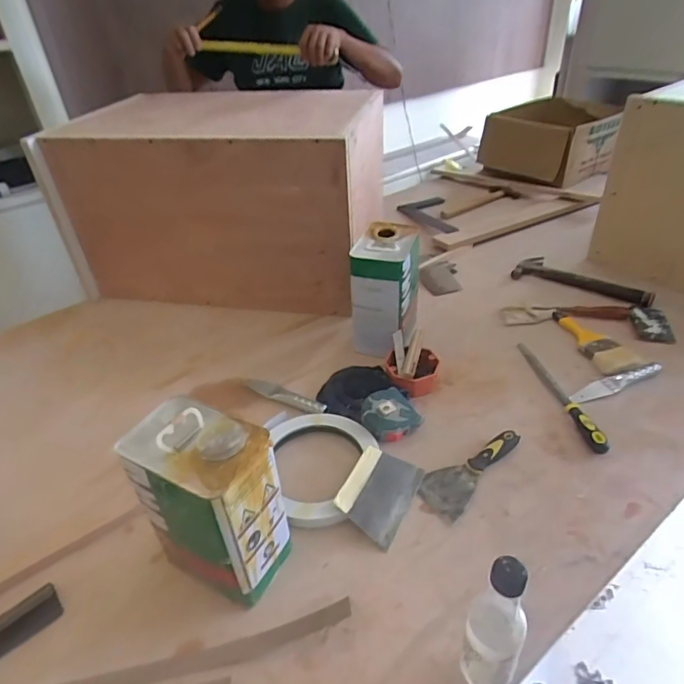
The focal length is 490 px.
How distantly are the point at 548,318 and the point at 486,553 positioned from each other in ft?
1.969

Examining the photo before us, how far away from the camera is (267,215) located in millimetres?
1023

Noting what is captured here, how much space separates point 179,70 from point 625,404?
155.2 centimetres

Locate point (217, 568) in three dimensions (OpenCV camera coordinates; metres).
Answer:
(-0.148, 0.270, 0.584)

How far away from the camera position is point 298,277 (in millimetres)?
1129

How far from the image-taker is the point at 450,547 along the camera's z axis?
67.9 cm

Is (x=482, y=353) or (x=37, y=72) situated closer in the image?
(x=482, y=353)

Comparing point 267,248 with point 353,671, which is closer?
point 353,671

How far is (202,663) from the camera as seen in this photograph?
0.580m

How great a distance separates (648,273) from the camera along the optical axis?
1.183 metres

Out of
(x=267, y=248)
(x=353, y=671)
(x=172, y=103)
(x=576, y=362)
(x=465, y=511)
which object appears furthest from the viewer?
(x=172, y=103)

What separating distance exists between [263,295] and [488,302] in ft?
1.735

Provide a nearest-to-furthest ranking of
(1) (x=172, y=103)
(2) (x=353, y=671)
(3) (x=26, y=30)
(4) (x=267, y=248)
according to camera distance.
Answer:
(2) (x=353, y=671) < (4) (x=267, y=248) < (1) (x=172, y=103) < (3) (x=26, y=30)

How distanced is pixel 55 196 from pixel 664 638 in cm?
187.7

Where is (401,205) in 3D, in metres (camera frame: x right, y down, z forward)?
(0.202, -0.459, 1.652)

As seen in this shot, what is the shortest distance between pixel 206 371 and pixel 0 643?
0.530 meters

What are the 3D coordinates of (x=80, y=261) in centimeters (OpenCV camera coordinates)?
(-65.7, -20.3, 123.0)

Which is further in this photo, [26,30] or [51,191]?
[26,30]

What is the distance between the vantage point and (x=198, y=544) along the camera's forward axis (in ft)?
1.833

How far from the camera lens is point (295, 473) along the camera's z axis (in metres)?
0.781

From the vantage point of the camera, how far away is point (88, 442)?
910mm

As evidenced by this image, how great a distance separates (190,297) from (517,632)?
3.264 ft

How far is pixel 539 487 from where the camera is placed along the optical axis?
29.61 inches
